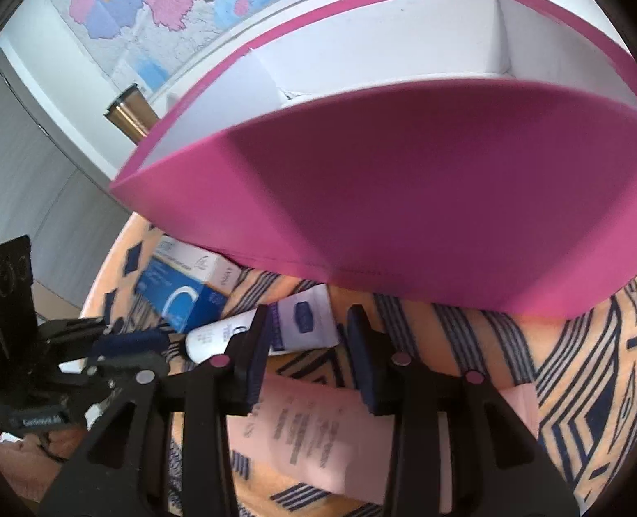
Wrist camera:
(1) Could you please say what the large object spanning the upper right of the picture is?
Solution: It is a large, open pink container or pouch with a whitish interior.
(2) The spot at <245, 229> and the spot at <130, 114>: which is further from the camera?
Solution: spot at <130, 114>
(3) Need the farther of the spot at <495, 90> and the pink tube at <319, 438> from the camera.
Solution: pink tube at <319, 438>
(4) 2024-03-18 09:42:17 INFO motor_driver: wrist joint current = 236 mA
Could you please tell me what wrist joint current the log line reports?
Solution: The log line reports a wrist joint current of 236 mA.
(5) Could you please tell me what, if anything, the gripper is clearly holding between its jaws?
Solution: The gripper doesn't appear to be holding anything, as its two black jaws are open with a gap between them.
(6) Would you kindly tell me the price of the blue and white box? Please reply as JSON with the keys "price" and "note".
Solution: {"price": null, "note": "The price of the box can't be told from this photo."}
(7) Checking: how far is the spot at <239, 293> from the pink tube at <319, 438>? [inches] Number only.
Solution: 4.5
